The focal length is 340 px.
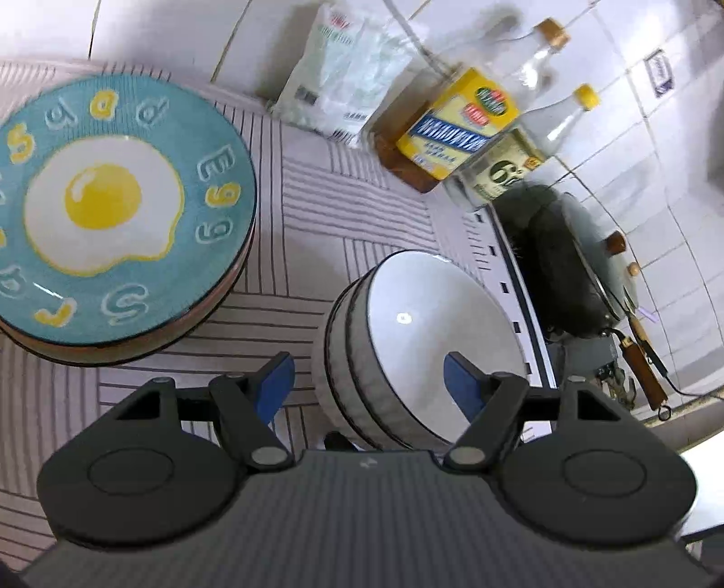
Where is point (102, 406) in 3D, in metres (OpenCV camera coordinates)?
(-0.145, 0.070, 0.134)

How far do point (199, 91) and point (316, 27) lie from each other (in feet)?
0.428

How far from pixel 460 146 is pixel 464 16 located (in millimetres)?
154

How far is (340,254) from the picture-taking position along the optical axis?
28.5 cm

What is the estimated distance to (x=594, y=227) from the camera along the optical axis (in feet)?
1.657

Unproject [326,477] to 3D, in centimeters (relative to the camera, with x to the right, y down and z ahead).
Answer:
(-0.7, 3.6, 5.4)

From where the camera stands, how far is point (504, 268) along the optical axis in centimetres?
45.9

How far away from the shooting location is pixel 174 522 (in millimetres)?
38

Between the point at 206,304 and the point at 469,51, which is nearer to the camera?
the point at 206,304

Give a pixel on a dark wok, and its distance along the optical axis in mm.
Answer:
[557, 272], 471 mm

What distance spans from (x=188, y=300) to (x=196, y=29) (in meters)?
0.275

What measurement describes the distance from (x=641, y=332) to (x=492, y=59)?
30.28 inches

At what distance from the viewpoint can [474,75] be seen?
0.280m

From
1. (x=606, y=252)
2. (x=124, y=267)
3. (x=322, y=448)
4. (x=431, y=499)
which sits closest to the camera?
(x=431, y=499)

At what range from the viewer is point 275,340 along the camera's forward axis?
0.217 m

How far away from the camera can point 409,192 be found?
394mm

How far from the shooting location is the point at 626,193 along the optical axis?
0.660 meters

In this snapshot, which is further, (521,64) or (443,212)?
(443,212)
